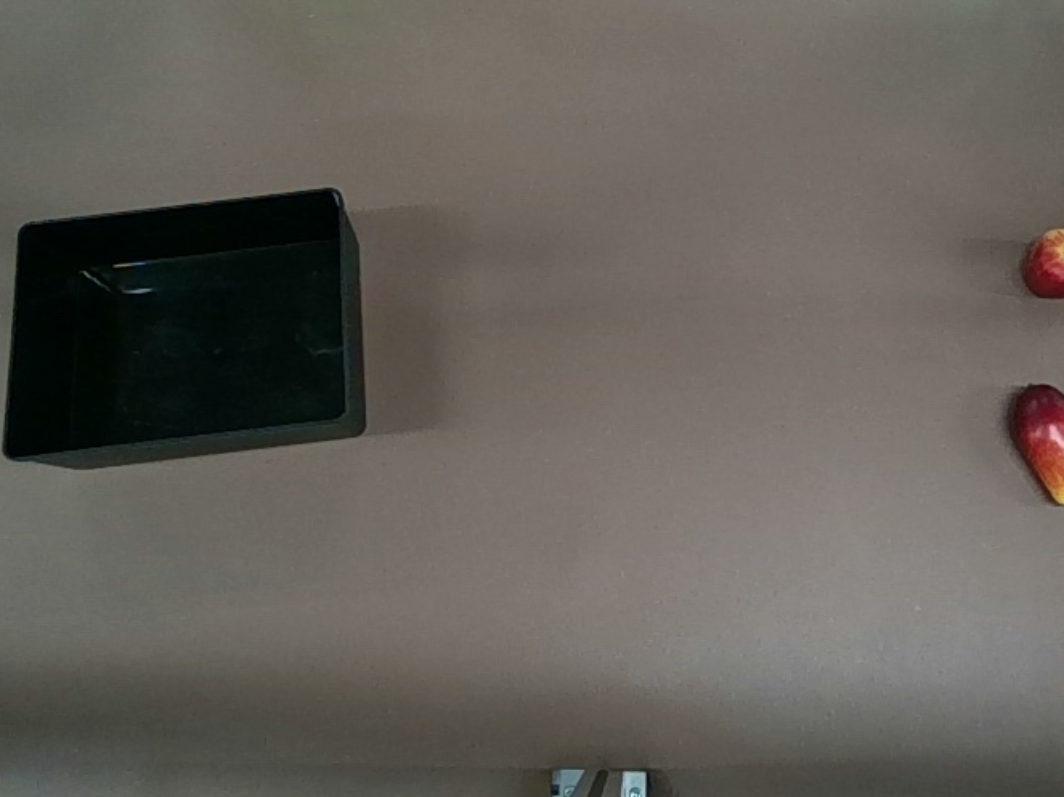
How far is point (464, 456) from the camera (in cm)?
106.6
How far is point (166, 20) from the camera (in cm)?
123.3
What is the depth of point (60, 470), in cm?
106.1
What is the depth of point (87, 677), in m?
0.99
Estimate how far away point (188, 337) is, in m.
1.10
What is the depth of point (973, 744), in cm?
97.8
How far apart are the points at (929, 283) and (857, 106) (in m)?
0.22
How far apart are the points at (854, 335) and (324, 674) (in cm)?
62.8
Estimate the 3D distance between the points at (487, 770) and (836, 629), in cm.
35.5
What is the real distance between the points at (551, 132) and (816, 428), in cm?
44.3
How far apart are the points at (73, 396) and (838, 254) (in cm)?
81.8
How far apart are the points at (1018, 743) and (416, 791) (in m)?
0.56
